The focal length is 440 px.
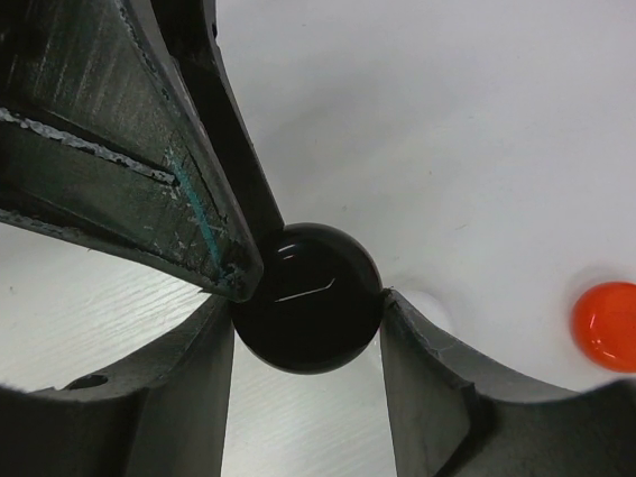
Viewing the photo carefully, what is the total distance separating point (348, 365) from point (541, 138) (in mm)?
185

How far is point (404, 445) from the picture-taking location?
0.336 feet

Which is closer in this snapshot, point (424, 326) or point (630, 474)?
point (630, 474)

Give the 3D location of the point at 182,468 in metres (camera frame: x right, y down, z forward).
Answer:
(-0.024, 0.041, 0.076)

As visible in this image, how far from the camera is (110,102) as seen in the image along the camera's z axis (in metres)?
0.096

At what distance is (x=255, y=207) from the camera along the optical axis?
0.155 meters

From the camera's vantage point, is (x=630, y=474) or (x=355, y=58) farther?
(x=355, y=58)

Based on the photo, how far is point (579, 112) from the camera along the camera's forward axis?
0.278m

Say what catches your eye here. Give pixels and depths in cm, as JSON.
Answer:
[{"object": "glossy black round charging case", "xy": [307, 297], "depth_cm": 13.1}]

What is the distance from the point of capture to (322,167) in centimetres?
27.7

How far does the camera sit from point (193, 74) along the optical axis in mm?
136

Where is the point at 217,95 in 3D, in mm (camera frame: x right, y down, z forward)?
(-33, -46, 143)

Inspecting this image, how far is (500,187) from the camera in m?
0.269

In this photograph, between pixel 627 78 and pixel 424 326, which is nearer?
pixel 424 326

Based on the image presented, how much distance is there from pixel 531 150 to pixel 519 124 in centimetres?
1.9

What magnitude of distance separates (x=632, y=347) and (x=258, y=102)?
25.8 cm

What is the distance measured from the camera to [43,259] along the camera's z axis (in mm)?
270

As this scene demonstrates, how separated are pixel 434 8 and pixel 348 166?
0.424 feet
